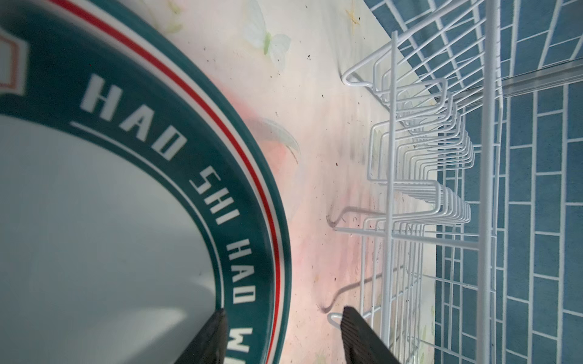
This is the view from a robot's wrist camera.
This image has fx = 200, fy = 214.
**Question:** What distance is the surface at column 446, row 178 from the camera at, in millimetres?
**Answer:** 580 millimetres

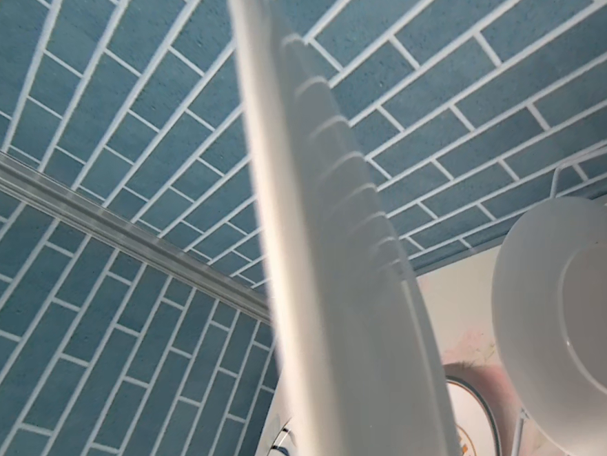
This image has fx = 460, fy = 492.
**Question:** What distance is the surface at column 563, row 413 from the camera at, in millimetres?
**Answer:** 245 millimetres

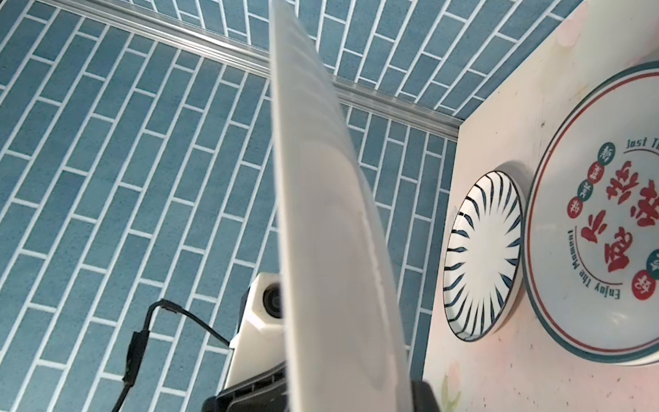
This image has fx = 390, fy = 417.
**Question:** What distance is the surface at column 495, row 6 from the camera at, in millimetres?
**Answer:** 487 millimetres

